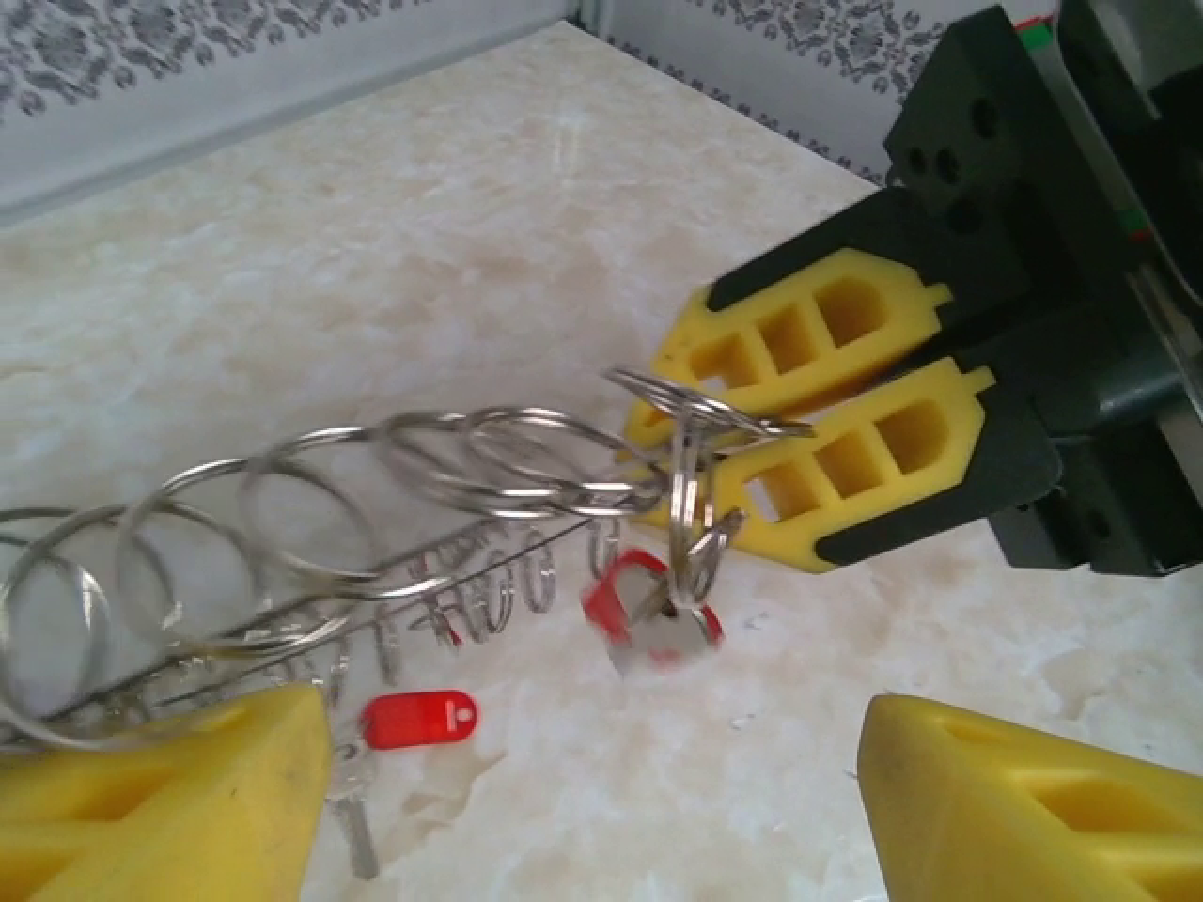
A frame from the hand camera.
Sweeping sideways from the photo's centre, which direction gets you to the edge without ever passing the key at [352, 771], left or right?
(a) left
(b) right
Answer:
b
With pixel x increasing to the right, is the image centre's x minus the key at [352, 771]'s x-coordinate negative or positive?
(a) positive
(b) negative
Answer:
a
